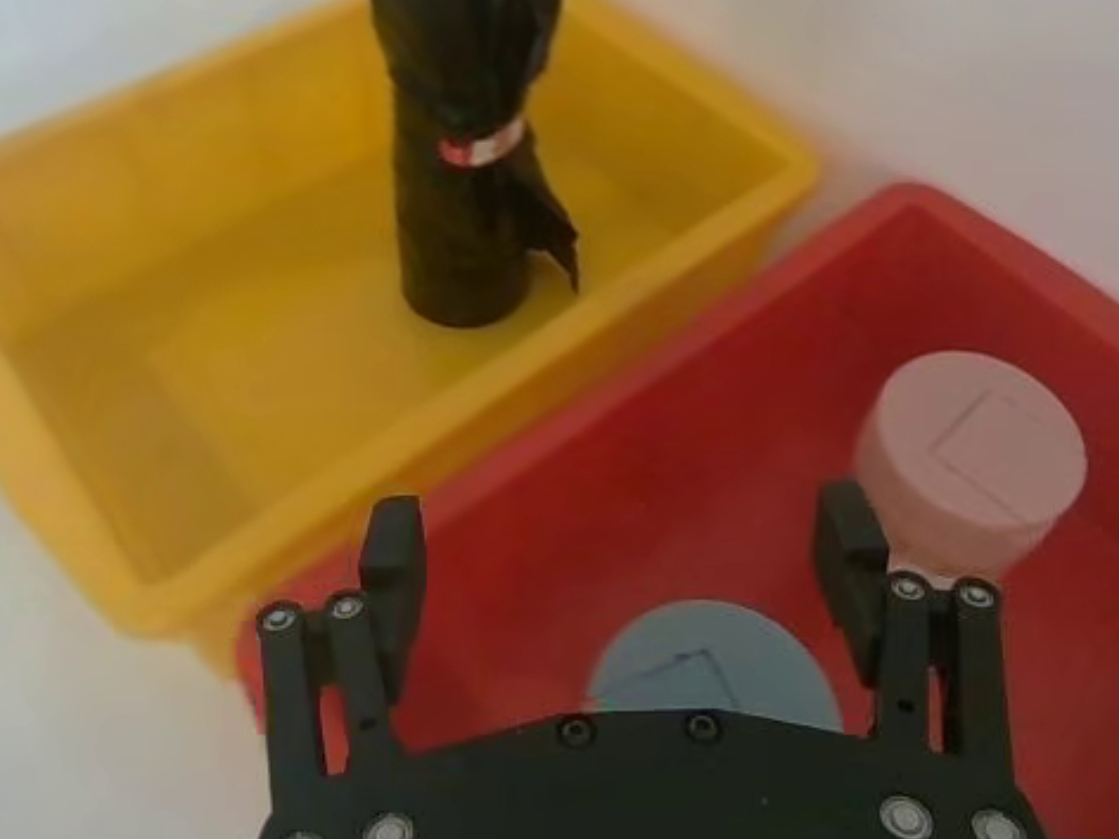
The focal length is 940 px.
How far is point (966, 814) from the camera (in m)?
0.102
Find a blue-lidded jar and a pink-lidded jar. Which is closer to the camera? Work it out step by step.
Blue-lidded jar: pixel (719, 660), depth: about 18.4 cm
Pink-lidded jar: pixel (970, 463), depth: about 21.6 cm
Compare the depths: 18.4 < 21.6
Answer: blue-lidded jar
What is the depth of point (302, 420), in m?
0.309
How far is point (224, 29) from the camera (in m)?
0.444
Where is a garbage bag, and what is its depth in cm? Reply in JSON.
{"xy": [463, 81], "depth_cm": 24.4}
